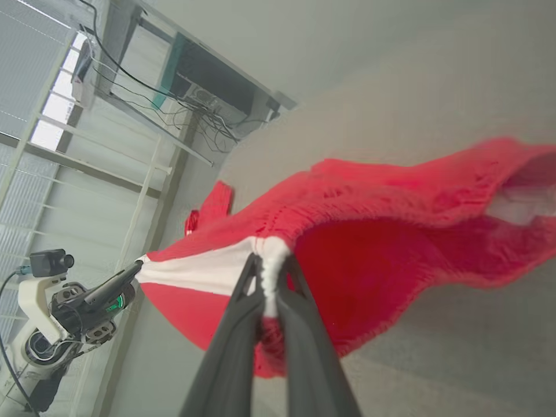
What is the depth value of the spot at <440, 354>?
roughly 227 millimetres
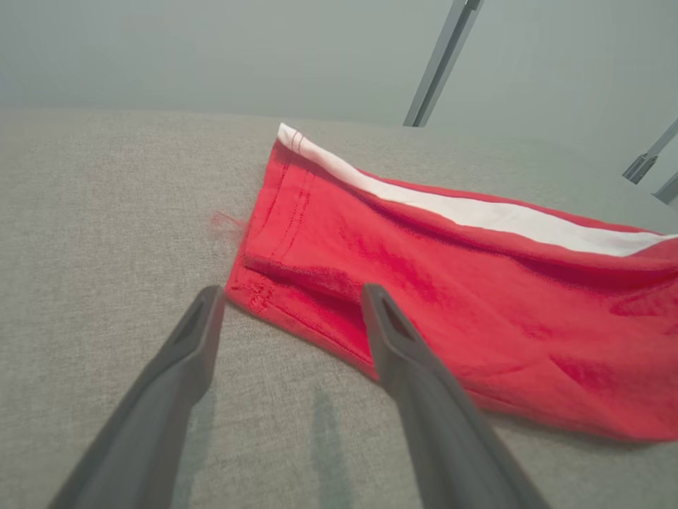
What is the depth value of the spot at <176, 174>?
roughly 218 millimetres
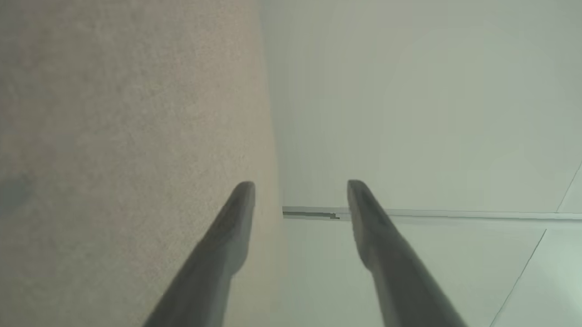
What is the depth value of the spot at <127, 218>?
roughly 162 millimetres
